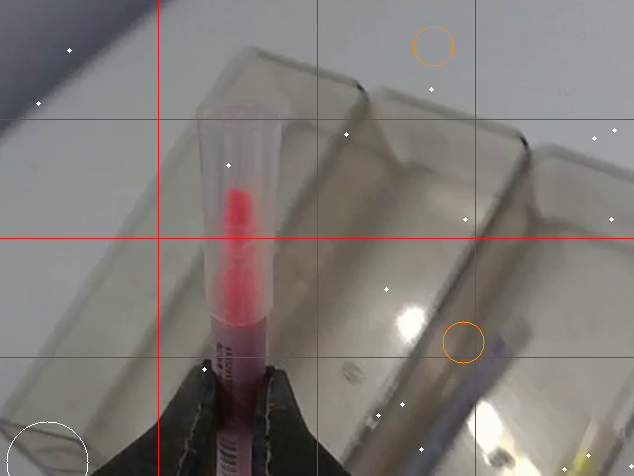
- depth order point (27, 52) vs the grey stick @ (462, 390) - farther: Point (27, 52).
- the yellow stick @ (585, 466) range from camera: 294 mm.
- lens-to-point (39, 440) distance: 393 mm.
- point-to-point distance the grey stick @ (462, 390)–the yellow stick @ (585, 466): 61 mm.
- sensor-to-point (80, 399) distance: 397 mm.
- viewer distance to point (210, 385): 125 mm.
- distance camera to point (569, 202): 350 mm.
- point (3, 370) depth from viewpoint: 426 mm.
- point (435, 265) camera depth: 359 mm.
